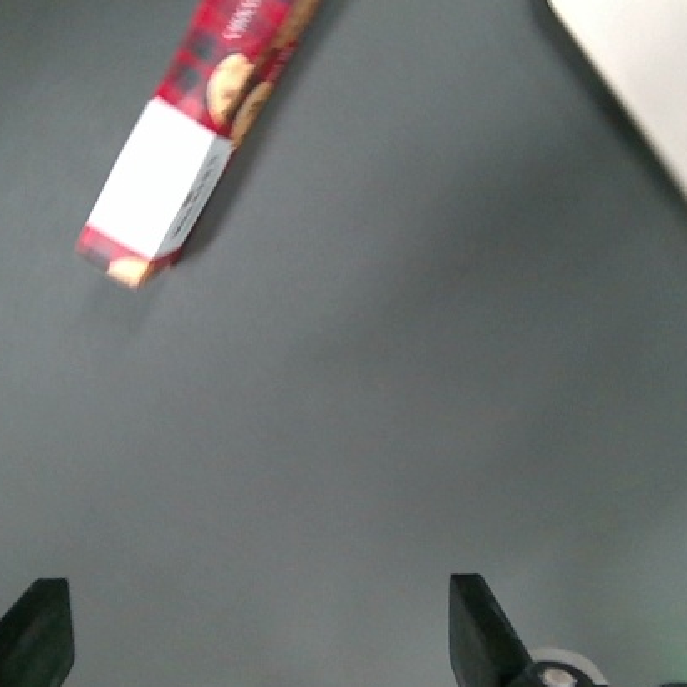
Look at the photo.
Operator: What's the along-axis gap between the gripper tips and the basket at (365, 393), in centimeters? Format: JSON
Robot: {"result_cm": null}
